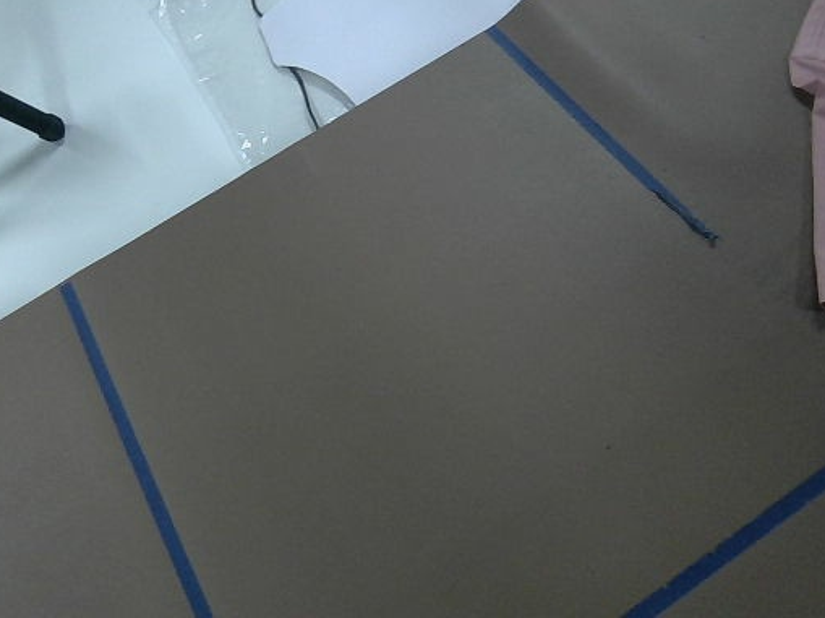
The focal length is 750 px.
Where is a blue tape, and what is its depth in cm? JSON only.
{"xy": [542, 78], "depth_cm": 60.4}
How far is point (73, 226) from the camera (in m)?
0.749
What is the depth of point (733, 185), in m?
0.531
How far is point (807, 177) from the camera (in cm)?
52.3
